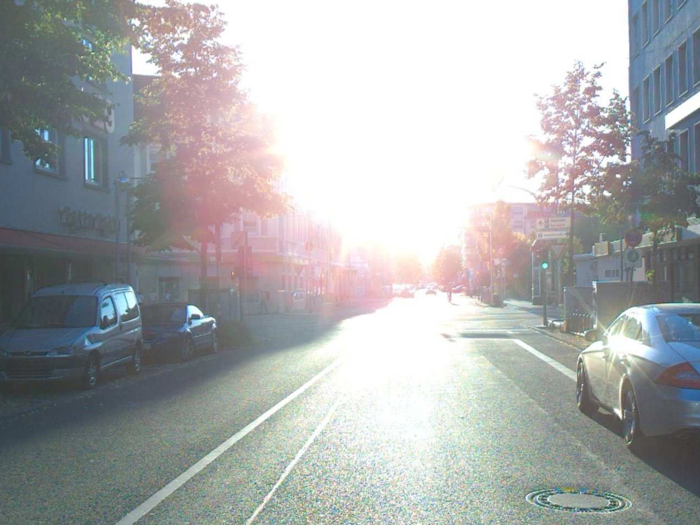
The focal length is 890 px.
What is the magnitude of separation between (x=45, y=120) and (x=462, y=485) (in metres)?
7.11

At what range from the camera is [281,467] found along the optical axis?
753 cm

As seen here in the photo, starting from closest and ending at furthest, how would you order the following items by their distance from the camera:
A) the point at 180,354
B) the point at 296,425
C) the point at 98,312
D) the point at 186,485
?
the point at 186,485 → the point at 296,425 → the point at 98,312 → the point at 180,354

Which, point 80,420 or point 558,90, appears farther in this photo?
point 558,90

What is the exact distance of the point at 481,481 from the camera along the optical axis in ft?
22.7

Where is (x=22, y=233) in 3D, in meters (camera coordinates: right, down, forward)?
(-8.07, -0.69, 22.40)

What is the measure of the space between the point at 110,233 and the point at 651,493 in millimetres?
24416

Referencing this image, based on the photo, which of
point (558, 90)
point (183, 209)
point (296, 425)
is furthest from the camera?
point (558, 90)

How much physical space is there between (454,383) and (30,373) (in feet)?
22.5

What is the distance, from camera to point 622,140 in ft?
105

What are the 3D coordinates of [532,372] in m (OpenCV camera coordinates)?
(3.37, 1.95, 16.22)

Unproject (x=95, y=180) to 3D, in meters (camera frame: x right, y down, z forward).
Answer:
(-8.25, -2.53, 29.37)

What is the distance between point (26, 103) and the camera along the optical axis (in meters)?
11.4

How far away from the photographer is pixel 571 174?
3021cm

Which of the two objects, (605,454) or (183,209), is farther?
(183,209)

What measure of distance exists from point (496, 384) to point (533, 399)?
76.2 inches

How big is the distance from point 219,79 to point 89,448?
2066 centimetres

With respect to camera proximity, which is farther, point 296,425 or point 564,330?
point 564,330

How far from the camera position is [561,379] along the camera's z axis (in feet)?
49.5

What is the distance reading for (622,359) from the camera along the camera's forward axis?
9.13 meters

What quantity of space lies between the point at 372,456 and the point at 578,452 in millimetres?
1981

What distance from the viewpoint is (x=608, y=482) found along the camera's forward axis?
273 inches

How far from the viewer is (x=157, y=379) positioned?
16783 mm
